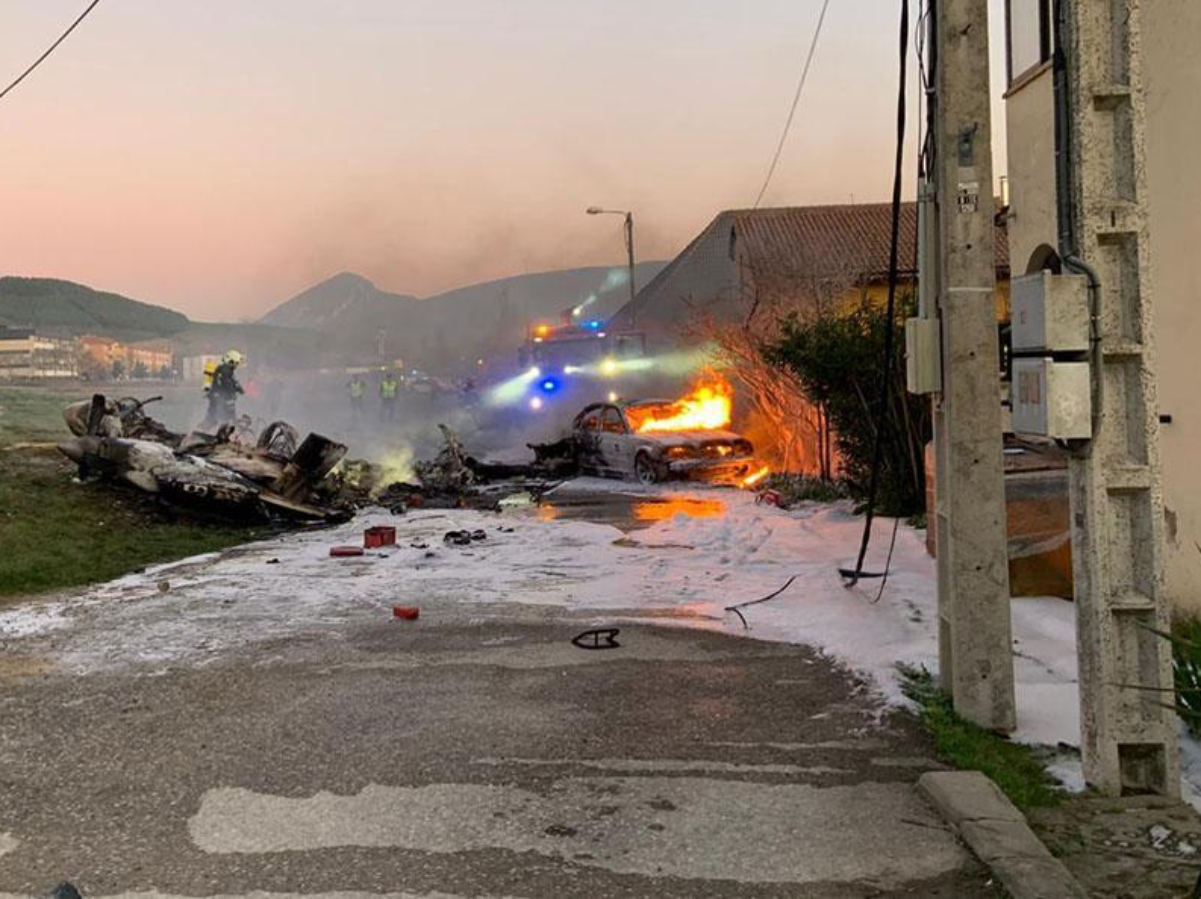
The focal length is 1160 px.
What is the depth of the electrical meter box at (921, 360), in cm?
570.7
